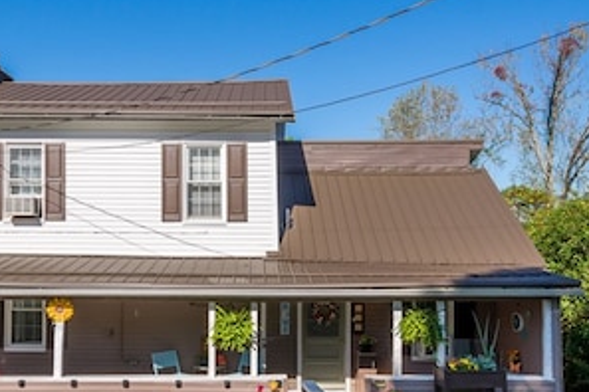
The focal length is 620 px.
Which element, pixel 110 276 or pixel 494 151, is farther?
pixel 494 151

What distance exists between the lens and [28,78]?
14980 millimetres

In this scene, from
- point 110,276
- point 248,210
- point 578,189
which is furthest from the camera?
point 578,189

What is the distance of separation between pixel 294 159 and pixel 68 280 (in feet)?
21.8

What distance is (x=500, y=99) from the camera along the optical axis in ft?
87.9

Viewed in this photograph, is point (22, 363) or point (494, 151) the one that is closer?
point (22, 363)

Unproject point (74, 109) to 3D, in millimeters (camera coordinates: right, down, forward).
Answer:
(-4223, -1627, 11654)

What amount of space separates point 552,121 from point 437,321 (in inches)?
726

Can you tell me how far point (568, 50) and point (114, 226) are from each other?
20671mm

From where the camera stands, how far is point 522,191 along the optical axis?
23.1m

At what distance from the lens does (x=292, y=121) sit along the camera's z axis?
11529 millimetres

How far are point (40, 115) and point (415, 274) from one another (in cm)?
747

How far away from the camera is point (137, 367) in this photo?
11.7 m

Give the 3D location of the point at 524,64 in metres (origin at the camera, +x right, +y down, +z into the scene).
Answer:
(9.17, -5.22, 26.28)

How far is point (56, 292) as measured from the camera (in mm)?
9432

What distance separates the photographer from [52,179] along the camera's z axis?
11.6m

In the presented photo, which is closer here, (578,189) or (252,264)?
(252,264)

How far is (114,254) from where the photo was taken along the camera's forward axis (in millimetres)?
11499

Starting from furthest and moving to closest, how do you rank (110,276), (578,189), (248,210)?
(578,189), (248,210), (110,276)

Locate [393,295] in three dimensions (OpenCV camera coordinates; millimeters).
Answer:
(1566, 1631, 9969)

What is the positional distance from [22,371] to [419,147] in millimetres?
10177

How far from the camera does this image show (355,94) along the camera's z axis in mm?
13007

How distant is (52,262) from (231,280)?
3.43m
